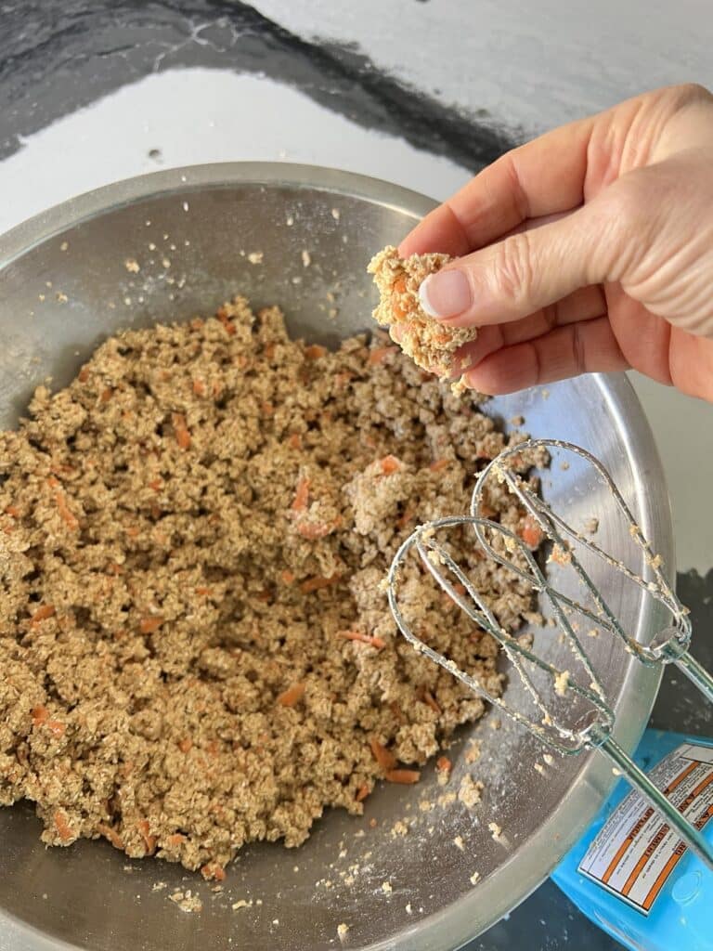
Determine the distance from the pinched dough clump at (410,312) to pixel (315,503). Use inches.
Just about 3.6 in.
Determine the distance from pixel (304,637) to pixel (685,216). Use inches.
Just about 7.6 in.
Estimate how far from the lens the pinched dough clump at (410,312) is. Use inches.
I'd say 14.7 in.
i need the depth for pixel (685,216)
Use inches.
Roughly 12.8 in from the viewpoint.
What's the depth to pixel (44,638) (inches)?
About 16.2 in from the camera.
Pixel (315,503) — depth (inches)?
Estimated at 17.2 in.
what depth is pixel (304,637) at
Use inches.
That's 17.2 in.
